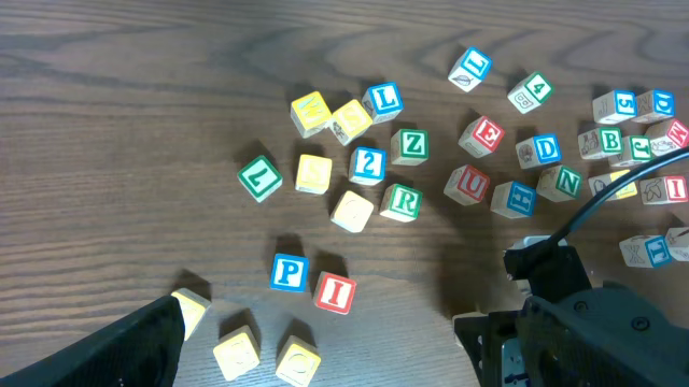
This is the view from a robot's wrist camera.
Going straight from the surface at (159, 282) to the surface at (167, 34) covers 24.5 centimeters.
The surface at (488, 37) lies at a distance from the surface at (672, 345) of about 38.3 centimeters.
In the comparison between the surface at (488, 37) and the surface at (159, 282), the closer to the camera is the surface at (159, 282).
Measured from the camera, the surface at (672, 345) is 14.6 centimeters away.
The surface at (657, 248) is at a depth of 39.0 centimeters.
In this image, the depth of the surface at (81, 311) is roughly 30.0 centimeters.
